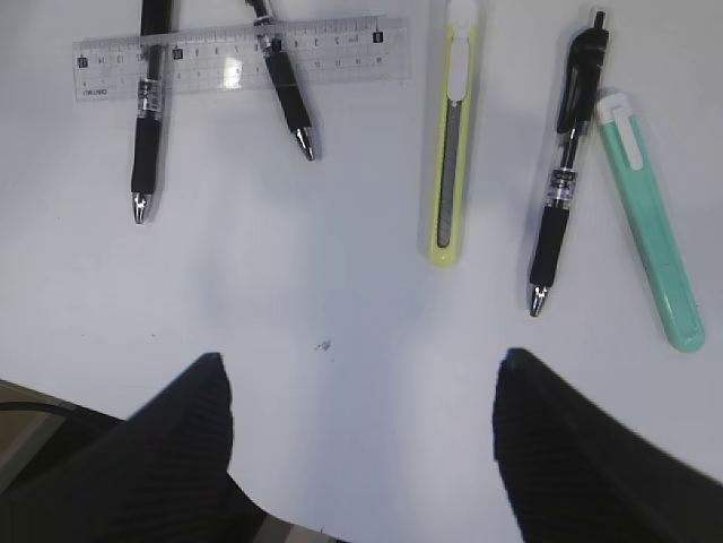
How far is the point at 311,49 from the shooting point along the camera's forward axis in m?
0.272

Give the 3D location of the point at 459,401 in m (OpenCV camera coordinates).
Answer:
(0.049, 0.077, 0.284)

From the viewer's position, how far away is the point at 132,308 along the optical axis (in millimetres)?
300

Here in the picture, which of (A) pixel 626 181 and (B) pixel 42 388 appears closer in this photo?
(A) pixel 626 181

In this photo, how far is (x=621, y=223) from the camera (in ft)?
0.888

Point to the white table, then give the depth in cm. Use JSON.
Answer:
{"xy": [362, 307], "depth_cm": 28.6}

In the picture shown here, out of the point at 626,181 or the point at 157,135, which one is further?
the point at 157,135

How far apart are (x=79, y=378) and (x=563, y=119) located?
0.936 feet

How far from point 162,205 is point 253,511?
17.0cm

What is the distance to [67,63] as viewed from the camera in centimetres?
29.6

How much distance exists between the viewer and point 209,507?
0.105 m

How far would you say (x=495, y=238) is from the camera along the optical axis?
278 millimetres

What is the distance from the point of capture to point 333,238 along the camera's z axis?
28.6 cm

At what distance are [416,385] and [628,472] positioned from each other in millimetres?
216

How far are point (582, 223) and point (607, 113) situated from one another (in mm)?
52

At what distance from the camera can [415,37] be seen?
27.6cm

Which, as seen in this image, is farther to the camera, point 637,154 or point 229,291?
point 229,291

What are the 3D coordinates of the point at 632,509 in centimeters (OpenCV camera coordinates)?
(3.1, 3.0, 6.5)
